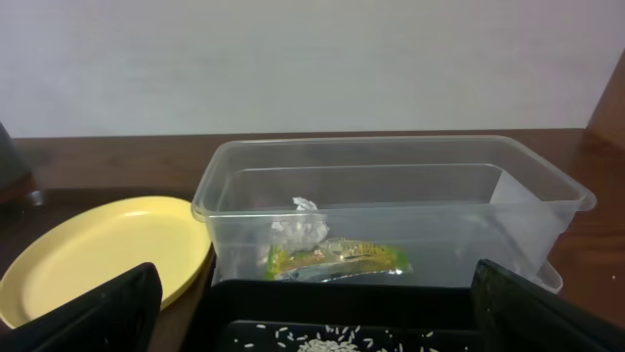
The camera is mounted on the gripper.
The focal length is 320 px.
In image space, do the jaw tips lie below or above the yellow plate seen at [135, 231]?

Below.

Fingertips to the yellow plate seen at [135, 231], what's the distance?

0.341 metres.

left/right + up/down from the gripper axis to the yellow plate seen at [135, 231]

0.205 metres to the left and 0.141 metres down.

